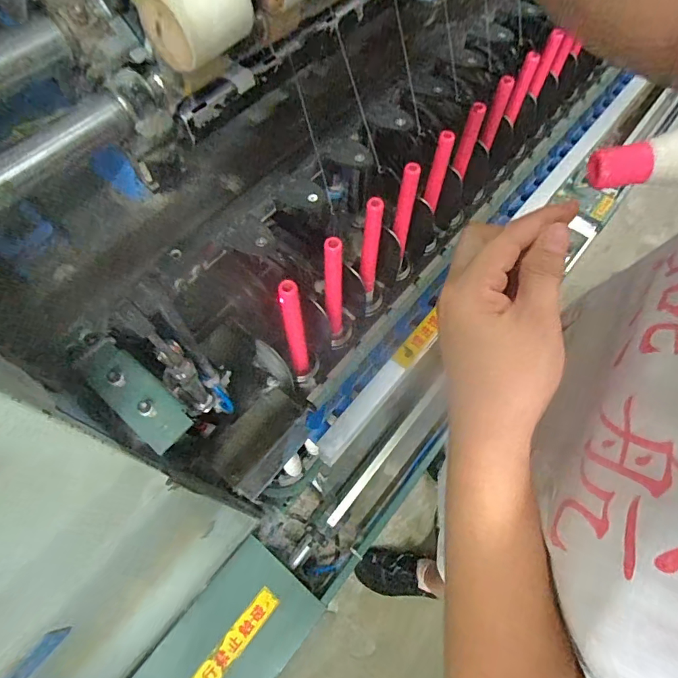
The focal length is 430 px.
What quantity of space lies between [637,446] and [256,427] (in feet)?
1.764

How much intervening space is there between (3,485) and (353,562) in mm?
902

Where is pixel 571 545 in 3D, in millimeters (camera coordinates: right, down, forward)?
(109, 97, 202)

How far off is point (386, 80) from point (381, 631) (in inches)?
48.02

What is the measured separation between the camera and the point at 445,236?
68.0cm

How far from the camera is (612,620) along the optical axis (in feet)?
0.557

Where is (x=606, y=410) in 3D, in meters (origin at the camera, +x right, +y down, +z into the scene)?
(0.133, 0.036, 0.212)

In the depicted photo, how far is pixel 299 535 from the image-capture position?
1.174 metres

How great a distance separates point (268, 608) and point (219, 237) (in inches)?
36.40

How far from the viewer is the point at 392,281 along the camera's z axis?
609 mm

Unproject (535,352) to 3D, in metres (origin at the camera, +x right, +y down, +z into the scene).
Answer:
(0.088, 0.006, 0.192)

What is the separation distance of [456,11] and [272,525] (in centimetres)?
112.1

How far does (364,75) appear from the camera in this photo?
475 millimetres

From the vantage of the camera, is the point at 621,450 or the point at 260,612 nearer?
the point at 621,450

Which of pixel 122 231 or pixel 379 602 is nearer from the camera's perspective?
pixel 122 231

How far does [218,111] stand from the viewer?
0.992 ft

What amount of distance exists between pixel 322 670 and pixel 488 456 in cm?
115.1

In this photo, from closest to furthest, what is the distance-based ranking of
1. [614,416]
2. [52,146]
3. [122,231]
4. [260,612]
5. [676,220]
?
[614,416] → [52,146] → [122,231] → [260,612] → [676,220]

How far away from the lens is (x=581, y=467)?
21.5 centimetres

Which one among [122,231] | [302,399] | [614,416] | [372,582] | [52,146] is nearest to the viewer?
[614,416]

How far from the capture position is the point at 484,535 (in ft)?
0.696

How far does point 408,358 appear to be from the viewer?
0.906 m

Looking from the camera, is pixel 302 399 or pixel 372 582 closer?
pixel 302 399
